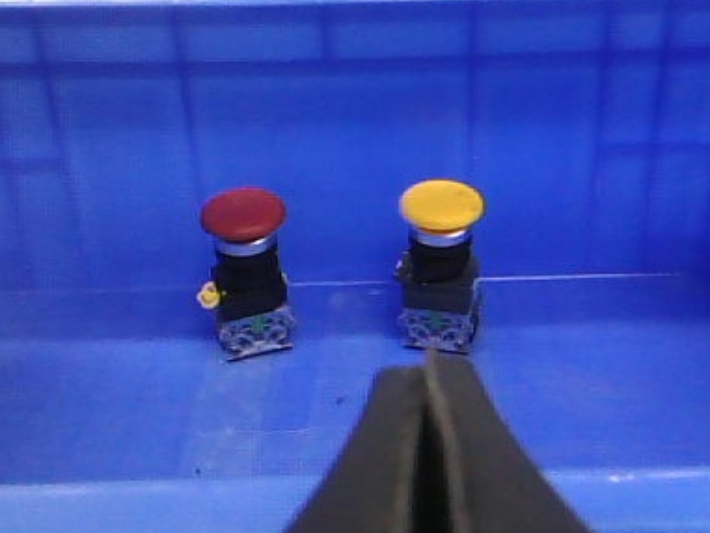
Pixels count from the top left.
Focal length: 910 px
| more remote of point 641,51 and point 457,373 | point 641,51 |
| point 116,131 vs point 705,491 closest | point 705,491 |
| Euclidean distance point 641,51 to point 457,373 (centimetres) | 32.9 |
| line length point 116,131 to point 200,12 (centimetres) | 7.3 |
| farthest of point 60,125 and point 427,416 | point 60,125 |
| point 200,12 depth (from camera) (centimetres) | 40.1 |
